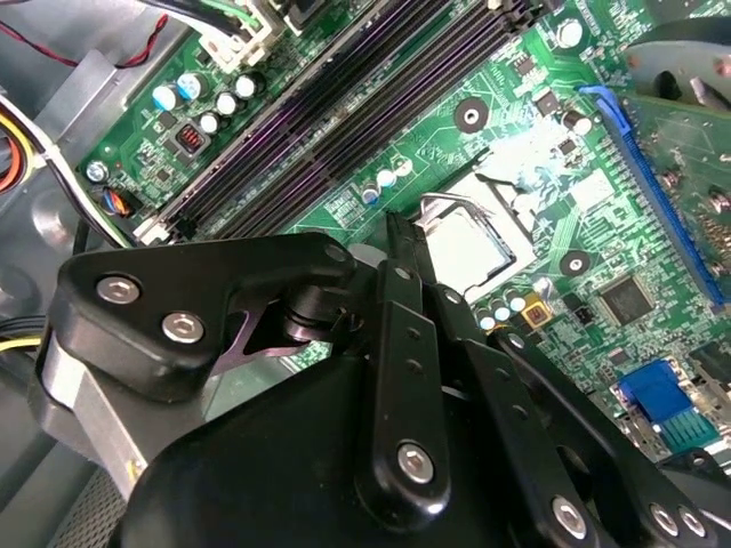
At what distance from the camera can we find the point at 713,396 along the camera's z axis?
19.8 cm

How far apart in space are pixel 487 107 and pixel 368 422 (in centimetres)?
12.5

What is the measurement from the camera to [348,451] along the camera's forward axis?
0.221 feet

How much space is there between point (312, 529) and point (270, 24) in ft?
0.415

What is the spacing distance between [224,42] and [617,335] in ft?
0.629

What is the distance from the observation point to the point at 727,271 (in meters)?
0.151

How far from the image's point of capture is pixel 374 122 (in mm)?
156

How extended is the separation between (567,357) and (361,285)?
0.134m

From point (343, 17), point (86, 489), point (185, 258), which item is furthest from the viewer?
point (86, 489)

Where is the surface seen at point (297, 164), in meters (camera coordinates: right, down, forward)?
(-0.024, -0.038, 0.164)

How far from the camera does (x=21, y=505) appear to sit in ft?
0.622

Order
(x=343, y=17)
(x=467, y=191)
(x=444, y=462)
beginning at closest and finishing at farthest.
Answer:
1. (x=444, y=462)
2. (x=343, y=17)
3. (x=467, y=191)

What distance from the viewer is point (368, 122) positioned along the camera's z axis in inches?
6.13

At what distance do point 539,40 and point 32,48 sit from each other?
178 millimetres

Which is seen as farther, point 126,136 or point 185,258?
point 126,136

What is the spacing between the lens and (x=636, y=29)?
0.144m

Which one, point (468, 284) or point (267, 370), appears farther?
point (267, 370)

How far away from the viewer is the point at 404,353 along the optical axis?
0.085 m

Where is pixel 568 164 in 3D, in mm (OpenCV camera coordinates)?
(75, -39, 165)

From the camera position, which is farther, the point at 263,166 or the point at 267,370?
the point at 267,370

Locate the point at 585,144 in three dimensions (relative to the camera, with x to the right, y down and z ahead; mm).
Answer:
(80, -45, 162)

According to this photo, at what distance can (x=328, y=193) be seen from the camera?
17.3 cm

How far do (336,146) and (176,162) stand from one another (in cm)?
6.1
